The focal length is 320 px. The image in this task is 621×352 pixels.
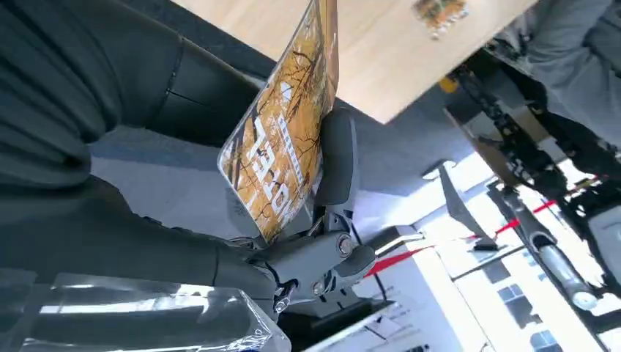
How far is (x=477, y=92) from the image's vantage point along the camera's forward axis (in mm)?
1755

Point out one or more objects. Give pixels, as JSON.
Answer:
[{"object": "yellow-orange printed card", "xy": [282, 139]}]

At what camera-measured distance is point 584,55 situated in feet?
1.90

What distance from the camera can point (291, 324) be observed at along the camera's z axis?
890 mm

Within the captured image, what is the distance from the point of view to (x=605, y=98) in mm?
575
